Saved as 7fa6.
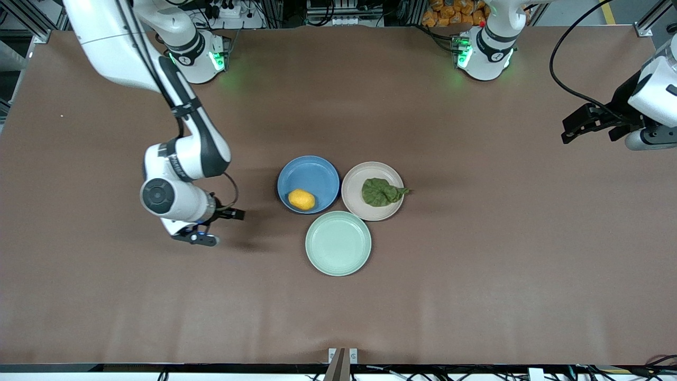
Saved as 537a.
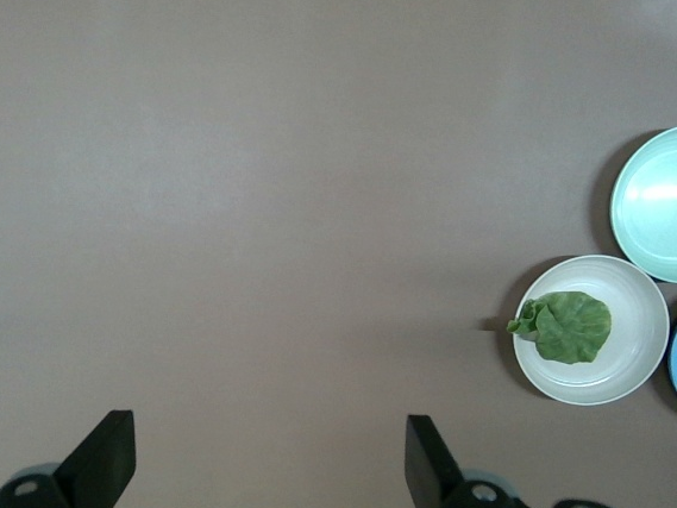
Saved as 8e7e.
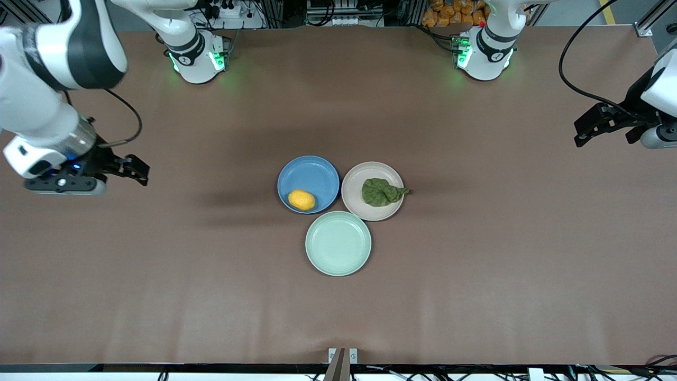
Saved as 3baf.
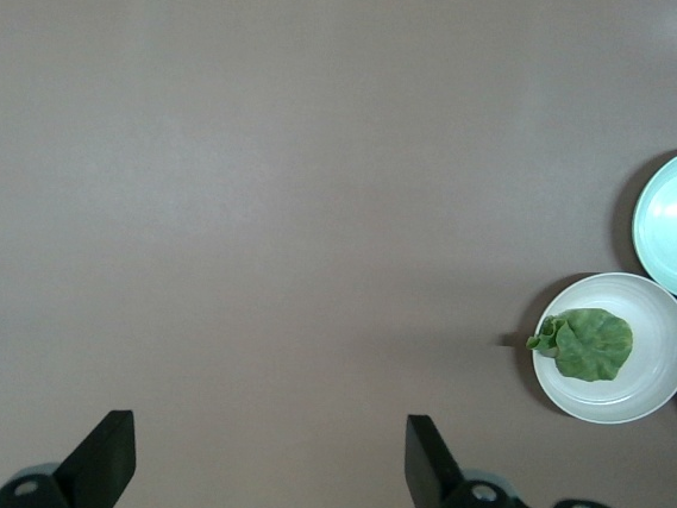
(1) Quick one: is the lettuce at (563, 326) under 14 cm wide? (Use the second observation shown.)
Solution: yes
